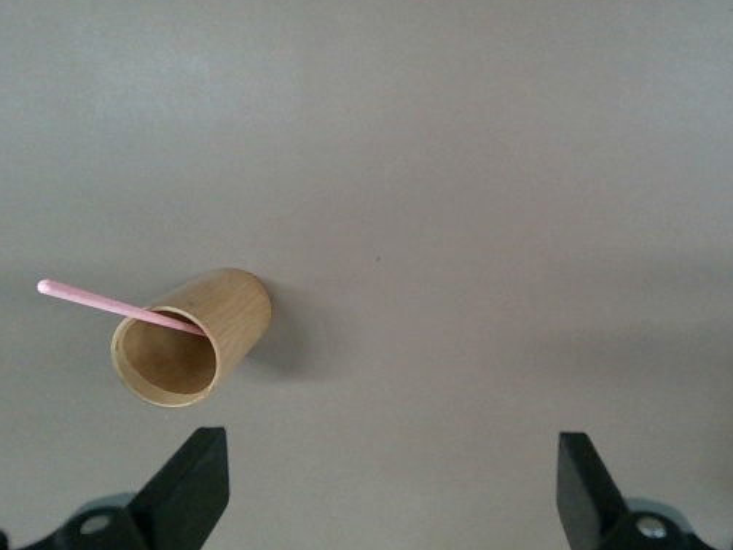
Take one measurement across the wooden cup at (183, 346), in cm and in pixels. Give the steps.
True span ~ 14.2 cm
Opposite edges: (124, 381), (269, 297)
Span in pixels = sqrt((269 - 124)**2 + (381 - 297)**2) = 168 px
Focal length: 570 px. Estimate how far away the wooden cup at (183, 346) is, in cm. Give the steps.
Distance = focal length * true span / span in pixels = 570 * 14.2 / 168 = 48.2 cm
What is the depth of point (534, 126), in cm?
50.3
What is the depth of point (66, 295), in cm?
33.2
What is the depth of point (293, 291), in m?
0.536
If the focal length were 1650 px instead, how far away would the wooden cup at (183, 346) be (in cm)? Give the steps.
Distance = focal length * true span / span in pixels = 1650 * 14.2 / 168 = 139.5 cm
